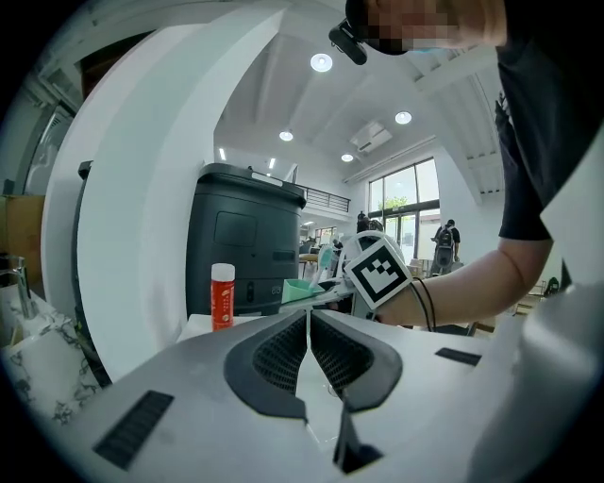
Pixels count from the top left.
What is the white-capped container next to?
The large dark case

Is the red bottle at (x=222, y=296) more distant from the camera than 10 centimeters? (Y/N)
Y

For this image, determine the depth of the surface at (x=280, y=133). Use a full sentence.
The surface at (x=280, y=133) lies at roughly 479 centimeters from the camera.

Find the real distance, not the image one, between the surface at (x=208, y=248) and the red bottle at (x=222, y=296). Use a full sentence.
A straight line from the surface at (x=208, y=248) to the red bottle at (x=222, y=296) would be 24 centimeters long.

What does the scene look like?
A fisheye view from a gripper shows a bright indoor space with a high white ceiling, round lights and large windows. A person in a dark short-sleeved top leans in on the right, near a black-and-white square marker. A big dark case and a small container stand beyond the gripper's black jaws.

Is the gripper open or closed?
The gripper looks nearly closed, with its jaws almost touching at the tips.

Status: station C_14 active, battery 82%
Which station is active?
C_14

